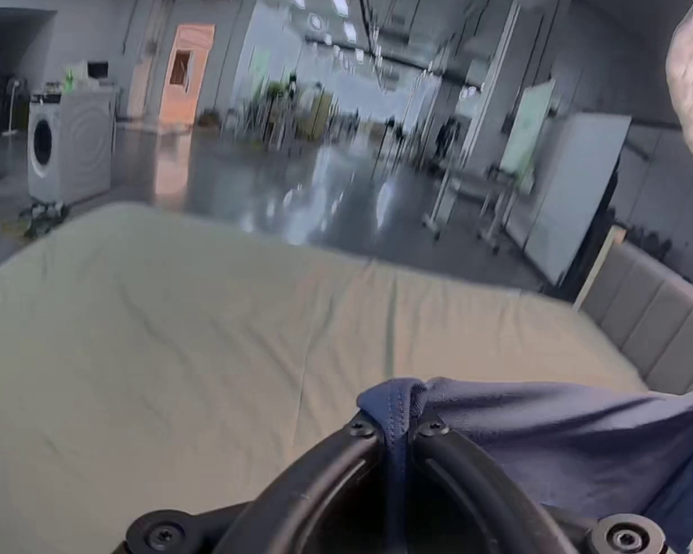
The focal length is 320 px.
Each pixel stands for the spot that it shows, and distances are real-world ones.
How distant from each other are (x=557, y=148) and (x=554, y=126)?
40.3cm

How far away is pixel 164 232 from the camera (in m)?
0.927

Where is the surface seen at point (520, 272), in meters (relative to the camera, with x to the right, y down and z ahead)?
(1.712, -0.040, 2.852)

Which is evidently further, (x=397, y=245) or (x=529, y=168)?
(x=529, y=168)

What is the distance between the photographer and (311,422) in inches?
19.27

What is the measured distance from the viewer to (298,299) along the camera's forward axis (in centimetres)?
78.8

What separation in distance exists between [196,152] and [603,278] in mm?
4895

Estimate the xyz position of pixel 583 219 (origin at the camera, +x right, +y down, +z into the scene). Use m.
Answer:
(2.175, -0.534, 2.371)

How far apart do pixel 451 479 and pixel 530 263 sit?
3.764 meters

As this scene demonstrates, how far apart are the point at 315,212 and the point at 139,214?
2.096 m

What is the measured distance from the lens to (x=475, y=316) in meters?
0.912

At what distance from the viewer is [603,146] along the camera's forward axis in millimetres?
2125

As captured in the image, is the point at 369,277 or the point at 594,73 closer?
the point at 369,277

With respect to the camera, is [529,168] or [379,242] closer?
[379,242]

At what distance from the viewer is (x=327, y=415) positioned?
50.8 centimetres

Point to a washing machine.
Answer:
(67, 153)

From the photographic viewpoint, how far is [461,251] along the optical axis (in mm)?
2984

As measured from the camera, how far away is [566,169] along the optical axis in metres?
2.758
